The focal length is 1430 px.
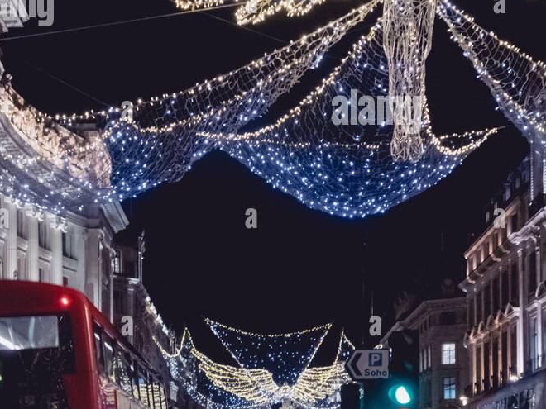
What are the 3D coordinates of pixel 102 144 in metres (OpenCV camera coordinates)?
(-3.09, -1.10, 26.11)

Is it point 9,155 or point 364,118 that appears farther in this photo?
point 9,155

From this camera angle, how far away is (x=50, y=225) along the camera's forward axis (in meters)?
70.1

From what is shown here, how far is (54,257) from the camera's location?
233 ft

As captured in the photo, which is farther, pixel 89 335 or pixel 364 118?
pixel 364 118

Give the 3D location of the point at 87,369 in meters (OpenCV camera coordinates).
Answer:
(-2.57, 2.30, 20.18)

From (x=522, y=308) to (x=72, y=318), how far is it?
2321 inches

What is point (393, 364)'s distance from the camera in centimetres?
2159

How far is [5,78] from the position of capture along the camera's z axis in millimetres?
54574

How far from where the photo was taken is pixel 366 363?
22.0 m

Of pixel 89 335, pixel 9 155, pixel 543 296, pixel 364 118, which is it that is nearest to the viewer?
pixel 89 335

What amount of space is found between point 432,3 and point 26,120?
41689 millimetres

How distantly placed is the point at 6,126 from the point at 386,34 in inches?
1416

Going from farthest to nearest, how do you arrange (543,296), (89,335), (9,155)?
(543,296) > (9,155) > (89,335)

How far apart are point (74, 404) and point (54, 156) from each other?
143 ft

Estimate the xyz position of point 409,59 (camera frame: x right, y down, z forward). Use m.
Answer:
(1.90, -2.03, 19.74)

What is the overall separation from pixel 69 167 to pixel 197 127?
41236 millimetres

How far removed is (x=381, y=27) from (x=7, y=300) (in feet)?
21.6

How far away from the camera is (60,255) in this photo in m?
72.5

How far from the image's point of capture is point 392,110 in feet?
67.6

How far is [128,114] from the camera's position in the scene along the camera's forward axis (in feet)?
79.5

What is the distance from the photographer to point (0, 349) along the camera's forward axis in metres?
20.3

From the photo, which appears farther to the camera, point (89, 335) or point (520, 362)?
point (520, 362)
